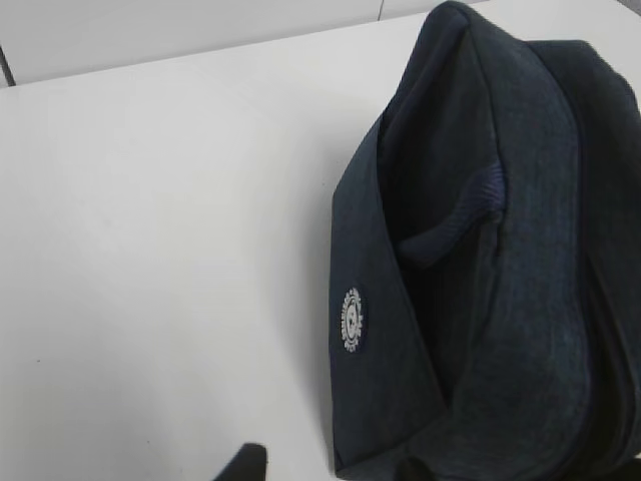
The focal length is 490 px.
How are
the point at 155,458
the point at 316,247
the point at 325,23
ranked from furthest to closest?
the point at 325,23 > the point at 316,247 > the point at 155,458

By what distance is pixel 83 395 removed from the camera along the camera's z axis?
0.307 meters

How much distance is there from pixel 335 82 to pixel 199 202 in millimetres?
212

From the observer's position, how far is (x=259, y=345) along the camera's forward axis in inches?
13.39

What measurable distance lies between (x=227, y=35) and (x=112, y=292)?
1.067ft

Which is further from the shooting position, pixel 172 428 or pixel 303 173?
pixel 303 173

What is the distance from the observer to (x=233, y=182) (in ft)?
1.391

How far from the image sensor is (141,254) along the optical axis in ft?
1.216

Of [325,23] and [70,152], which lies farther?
[325,23]

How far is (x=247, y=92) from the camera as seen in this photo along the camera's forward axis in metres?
0.498

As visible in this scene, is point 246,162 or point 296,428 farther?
point 246,162

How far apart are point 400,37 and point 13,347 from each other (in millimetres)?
504

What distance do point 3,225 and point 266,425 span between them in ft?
0.806

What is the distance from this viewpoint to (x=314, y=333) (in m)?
0.350

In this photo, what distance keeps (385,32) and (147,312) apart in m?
0.434

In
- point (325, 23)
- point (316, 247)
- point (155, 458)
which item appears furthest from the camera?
point (325, 23)

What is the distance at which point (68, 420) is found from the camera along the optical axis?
0.975 feet

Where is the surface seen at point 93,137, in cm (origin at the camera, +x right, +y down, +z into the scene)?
(-19.9, -7.6, 43.5)

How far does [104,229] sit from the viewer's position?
380mm

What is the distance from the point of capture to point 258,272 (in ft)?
1.228

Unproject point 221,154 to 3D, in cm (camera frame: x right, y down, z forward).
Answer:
(-8.9, -6.2, 44.2)

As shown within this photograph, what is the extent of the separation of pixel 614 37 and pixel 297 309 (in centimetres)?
59.7

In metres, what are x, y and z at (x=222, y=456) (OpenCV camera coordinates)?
(-0.058, 0.138, 0.296)
